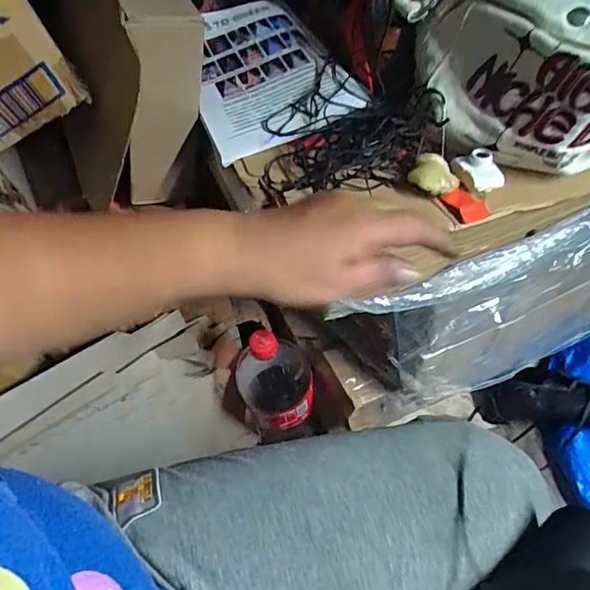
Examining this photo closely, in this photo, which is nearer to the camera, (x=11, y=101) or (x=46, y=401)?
(x=11, y=101)

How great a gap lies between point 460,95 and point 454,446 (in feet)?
0.987

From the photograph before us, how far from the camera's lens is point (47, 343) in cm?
30.5

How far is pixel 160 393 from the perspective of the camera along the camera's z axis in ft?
2.047

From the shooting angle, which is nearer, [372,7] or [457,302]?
[457,302]

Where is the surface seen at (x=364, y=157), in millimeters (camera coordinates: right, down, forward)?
(63, -123, 463)

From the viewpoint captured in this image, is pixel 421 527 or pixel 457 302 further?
pixel 457 302

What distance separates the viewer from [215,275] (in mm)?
293

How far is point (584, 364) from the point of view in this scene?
2.516 ft

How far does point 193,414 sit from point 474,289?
0.394 m

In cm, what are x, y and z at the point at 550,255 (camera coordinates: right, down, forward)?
(22.7, -3.6, 45.9)

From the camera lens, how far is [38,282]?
27.8 cm

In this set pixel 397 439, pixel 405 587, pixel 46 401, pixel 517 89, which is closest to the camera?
pixel 405 587

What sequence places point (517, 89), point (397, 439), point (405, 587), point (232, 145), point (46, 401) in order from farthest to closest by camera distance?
point (46, 401)
point (232, 145)
point (517, 89)
point (397, 439)
point (405, 587)

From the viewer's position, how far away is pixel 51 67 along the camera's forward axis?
1.397ft

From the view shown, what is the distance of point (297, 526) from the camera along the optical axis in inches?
11.63

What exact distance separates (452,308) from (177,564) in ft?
0.995

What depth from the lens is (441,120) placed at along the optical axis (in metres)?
0.450

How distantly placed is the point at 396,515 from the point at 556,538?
0.091 m

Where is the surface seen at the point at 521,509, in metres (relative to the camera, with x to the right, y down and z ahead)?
(0.138, 0.131, 0.314)

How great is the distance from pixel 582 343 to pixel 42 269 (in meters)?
0.765

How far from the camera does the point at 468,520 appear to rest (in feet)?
0.996

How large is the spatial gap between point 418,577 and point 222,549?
11.1cm
